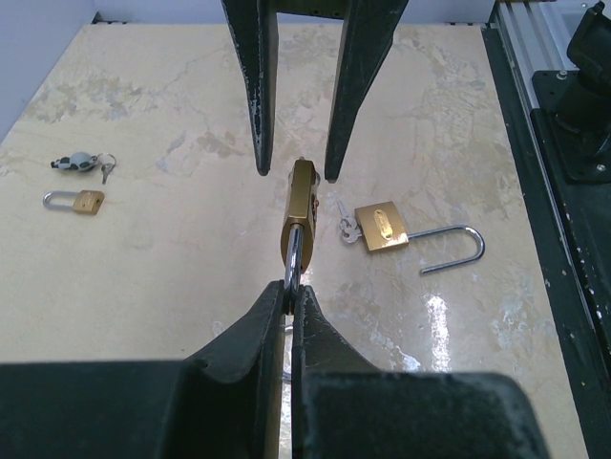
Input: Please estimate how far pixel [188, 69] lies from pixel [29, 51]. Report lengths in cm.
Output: 24.1cm
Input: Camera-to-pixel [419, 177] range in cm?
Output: 45.7cm
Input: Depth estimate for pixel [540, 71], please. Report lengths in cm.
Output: 52.8cm
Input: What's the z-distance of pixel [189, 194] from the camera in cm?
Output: 45.9cm
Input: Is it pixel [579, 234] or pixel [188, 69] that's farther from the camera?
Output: pixel [188, 69]
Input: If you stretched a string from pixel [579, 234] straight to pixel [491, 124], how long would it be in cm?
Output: 18.3cm
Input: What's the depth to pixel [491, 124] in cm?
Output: 49.8cm
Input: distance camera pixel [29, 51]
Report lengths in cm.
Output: 56.8cm
